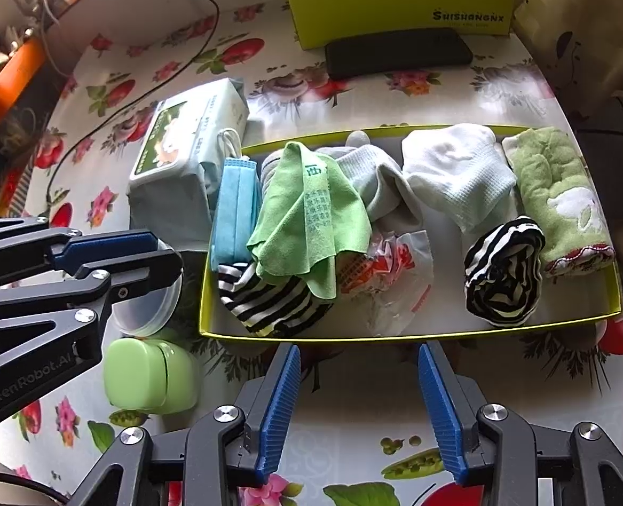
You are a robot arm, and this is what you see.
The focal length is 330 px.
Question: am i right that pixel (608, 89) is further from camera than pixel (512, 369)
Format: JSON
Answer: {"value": true}

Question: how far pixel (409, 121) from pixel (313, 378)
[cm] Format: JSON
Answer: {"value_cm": 23.1}

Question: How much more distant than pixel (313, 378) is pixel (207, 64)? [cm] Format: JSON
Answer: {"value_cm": 19.7}

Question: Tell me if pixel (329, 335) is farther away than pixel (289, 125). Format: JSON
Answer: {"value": false}

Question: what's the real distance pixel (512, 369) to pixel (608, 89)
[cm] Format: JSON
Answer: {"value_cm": 39.1}

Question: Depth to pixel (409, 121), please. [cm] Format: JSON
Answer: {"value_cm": 27.4}

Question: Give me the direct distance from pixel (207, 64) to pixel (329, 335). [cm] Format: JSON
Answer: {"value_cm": 41.9}

